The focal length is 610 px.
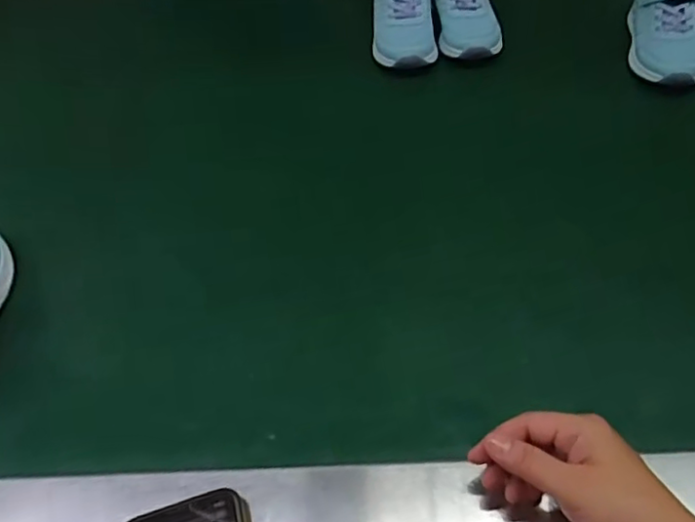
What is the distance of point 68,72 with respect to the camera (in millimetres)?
843

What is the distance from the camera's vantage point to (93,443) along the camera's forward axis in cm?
52.6

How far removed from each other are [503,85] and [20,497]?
594mm

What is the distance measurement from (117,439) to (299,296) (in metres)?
0.190

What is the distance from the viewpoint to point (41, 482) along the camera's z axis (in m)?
0.478

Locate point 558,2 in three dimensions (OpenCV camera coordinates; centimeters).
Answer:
(30.8, -37.9, 85.8)

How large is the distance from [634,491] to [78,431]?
42.4 cm

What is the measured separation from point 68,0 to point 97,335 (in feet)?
1.667

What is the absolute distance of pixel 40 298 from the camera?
0.602 metres

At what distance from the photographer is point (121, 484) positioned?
46.2 cm

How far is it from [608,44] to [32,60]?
29.26 inches

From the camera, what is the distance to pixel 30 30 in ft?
2.836

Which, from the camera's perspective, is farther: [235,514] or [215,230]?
[215,230]

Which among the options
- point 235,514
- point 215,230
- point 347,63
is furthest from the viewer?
point 347,63

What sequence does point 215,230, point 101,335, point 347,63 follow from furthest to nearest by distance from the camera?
point 347,63, point 215,230, point 101,335

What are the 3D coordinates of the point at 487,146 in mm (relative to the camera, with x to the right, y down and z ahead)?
(160, -129, 677)

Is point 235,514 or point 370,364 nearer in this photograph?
point 235,514

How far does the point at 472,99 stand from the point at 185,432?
0.460 meters

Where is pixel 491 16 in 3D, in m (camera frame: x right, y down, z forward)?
(0.183, -0.310, 0.755)

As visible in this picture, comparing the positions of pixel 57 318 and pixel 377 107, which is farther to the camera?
pixel 377 107

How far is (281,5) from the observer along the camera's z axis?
2.931 ft

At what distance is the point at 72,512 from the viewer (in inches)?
17.90

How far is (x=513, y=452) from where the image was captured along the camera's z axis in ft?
1.176
